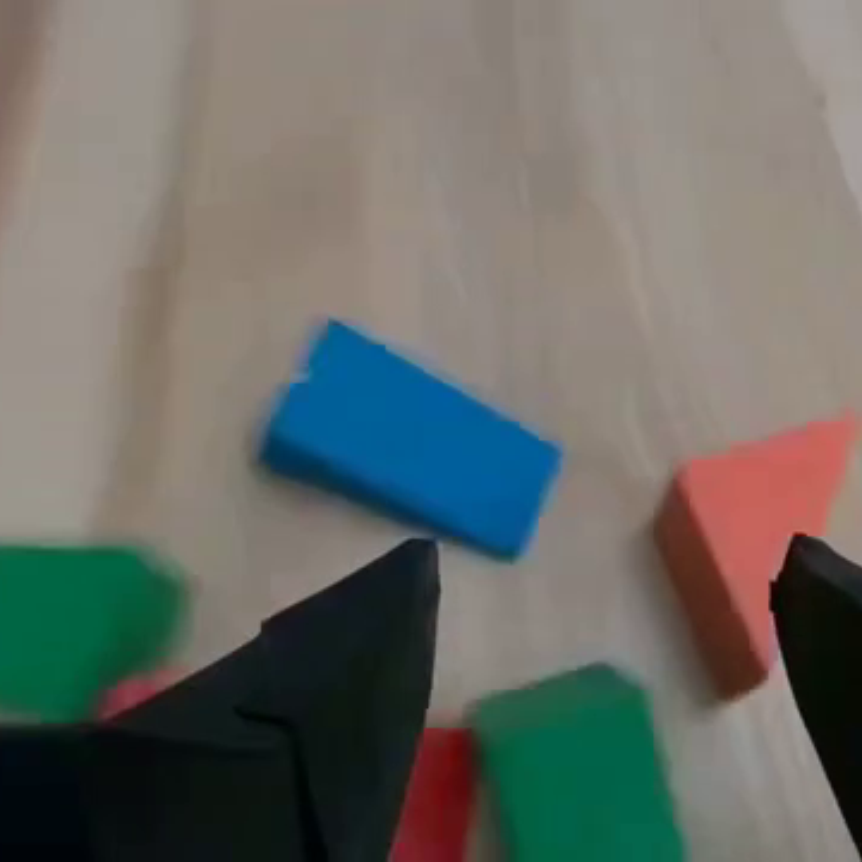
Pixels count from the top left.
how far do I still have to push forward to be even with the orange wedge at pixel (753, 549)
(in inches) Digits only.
1.3

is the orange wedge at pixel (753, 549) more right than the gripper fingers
Yes.

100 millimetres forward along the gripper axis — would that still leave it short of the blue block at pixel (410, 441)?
No.

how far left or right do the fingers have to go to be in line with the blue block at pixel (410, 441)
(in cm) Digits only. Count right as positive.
-3.7

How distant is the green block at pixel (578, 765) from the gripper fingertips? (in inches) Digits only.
1.5

